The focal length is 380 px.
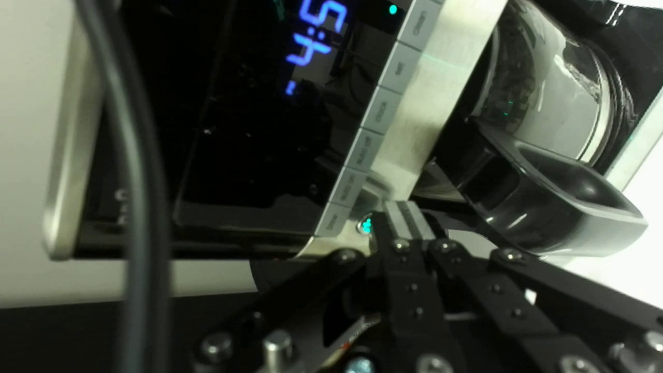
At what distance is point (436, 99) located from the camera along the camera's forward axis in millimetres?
149

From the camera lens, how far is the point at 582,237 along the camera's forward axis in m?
0.16

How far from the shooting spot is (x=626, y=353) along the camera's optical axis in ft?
0.31

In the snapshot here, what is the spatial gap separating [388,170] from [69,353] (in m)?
0.39

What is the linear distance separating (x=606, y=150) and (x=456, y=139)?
13.4cm

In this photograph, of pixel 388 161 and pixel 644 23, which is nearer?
pixel 388 161

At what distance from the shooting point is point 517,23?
20.3cm

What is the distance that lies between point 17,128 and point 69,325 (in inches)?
8.04

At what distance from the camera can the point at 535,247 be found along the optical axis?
0.17 m

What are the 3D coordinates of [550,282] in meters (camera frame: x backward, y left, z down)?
(-0.110, -0.063, 0.027)

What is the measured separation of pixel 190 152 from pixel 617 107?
0.27 metres

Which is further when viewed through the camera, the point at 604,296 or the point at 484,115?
the point at 484,115

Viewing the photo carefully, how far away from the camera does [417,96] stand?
144 millimetres

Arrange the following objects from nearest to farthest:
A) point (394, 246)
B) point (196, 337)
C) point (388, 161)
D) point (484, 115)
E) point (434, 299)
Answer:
point (434, 299) → point (394, 246) → point (388, 161) → point (484, 115) → point (196, 337)

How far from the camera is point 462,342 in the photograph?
0.09 metres

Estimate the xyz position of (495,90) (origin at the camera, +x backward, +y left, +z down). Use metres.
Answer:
(-0.189, -0.082, -0.048)

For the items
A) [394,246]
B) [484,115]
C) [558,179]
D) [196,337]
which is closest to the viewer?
[394,246]

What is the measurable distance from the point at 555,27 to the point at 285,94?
7.49 inches

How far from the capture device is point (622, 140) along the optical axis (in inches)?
9.78

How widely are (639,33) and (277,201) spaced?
0.27 m

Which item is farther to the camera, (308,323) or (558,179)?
(558,179)

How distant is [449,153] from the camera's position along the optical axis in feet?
0.61

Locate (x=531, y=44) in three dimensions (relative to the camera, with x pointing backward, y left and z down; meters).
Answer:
(-0.206, -0.108, -0.077)
